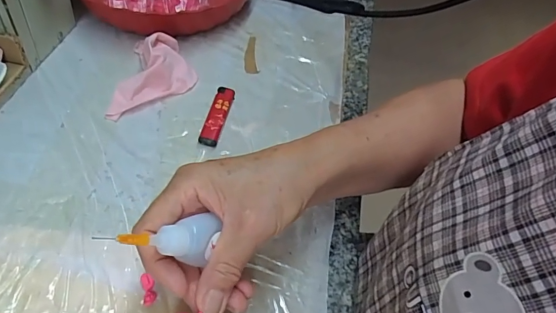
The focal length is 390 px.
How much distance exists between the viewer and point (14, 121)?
35.6cm

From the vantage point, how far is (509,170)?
0.728 feet

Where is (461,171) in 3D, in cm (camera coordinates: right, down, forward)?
(10.5, 0.9, 24.5)

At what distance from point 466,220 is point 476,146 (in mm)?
58

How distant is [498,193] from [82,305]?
0.267m

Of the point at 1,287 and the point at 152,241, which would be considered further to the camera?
the point at 1,287

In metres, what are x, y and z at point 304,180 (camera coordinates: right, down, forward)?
(0.015, 0.015, 0.243)

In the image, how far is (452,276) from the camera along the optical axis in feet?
0.707

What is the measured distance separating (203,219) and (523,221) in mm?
160

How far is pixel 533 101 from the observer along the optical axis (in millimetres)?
254

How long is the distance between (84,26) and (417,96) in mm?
396

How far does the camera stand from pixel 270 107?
1.392ft

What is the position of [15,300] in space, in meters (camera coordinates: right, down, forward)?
(-0.183, 0.101, 0.253)

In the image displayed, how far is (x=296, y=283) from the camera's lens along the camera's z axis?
305mm

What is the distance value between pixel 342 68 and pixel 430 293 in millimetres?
335

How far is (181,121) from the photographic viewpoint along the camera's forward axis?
38.8 cm

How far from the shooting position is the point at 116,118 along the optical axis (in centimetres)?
37.8

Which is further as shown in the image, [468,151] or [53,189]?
[53,189]

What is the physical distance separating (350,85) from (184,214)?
319mm

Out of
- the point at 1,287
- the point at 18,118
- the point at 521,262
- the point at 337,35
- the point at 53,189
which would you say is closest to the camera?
the point at 521,262

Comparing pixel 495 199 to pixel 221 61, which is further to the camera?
pixel 221 61

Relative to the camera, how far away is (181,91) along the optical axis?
414mm

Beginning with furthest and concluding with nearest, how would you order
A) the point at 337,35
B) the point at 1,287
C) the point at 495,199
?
the point at 337,35
the point at 1,287
the point at 495,199
